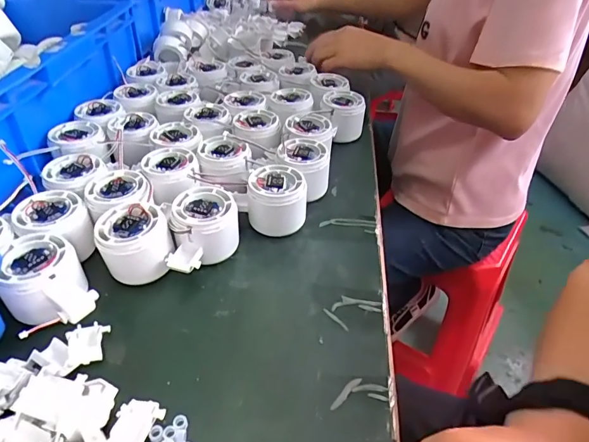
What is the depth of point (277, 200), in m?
0.393
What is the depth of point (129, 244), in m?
0.338
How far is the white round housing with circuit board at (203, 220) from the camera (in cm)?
39.0
